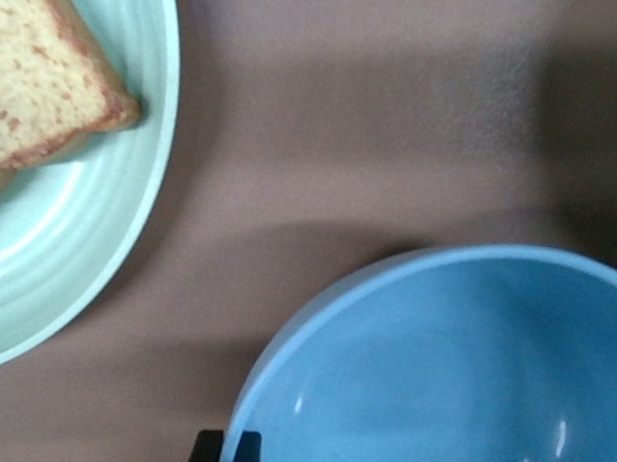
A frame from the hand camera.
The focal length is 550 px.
1. From this vantage point, how far off is the bowl seen at x=484, y=411? Give it in m. A rough figure will do. Number only.
0.19
2. How far back from the lens is the spot at pixel x=535, y=226? Give it in m. A rough figure will do. Number only.
0.19
3. How far away from the viewer does the spot at pixel x=522, y=269 sit? Give it in m. A rough figure will do. Number only.
0.16
4. How far is the spot at pixel x=14, y=295 from me, looking through this camera? Give it in m. A rough figure will do. Number only.
0.17
